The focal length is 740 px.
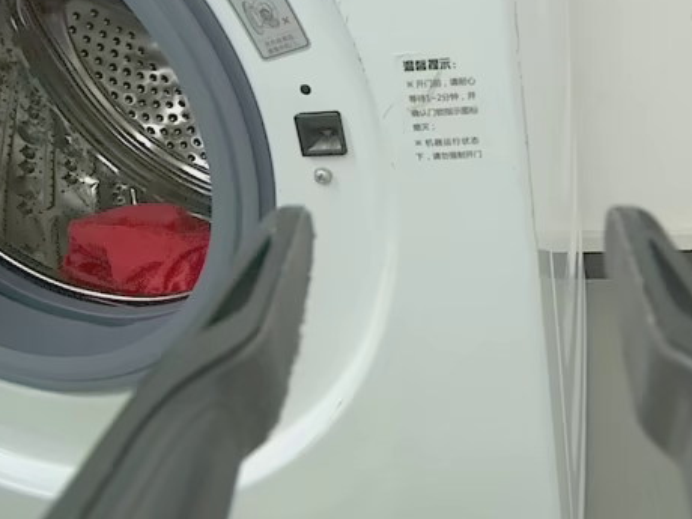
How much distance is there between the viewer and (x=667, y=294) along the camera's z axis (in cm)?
8.9

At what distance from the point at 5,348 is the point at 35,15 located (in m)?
0.472

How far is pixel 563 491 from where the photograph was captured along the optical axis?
429 mm

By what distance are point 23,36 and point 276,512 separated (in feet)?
1.975

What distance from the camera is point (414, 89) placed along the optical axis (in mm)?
308

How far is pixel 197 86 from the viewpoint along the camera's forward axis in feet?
1.172

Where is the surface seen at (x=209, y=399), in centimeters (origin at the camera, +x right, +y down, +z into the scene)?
(-1.4, 1.5, 8.4)

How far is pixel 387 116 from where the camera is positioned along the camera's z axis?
0.318m

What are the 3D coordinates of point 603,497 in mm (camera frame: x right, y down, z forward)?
(254, 234, 724)

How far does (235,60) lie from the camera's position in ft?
1.157

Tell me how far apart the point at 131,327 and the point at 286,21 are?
0.909 ft

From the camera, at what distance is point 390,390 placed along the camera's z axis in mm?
406

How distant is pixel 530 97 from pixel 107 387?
33.6cm

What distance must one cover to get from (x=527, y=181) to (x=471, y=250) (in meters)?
0.045

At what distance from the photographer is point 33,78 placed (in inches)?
32.80

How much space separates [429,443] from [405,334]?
0.076 metres

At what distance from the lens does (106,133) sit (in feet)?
2.900

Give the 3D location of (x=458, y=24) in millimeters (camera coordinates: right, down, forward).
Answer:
(45, -95, 288)
